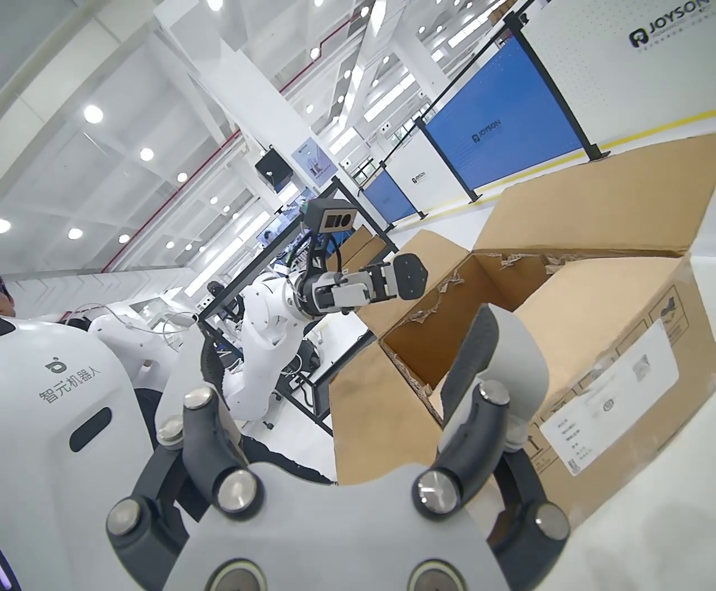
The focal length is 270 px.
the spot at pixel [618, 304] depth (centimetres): 21.5
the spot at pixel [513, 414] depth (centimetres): 7.9
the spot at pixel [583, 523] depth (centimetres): 24.4
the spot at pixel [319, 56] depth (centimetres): 461.6
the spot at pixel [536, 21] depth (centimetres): 154.5
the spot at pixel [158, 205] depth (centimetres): 490.7
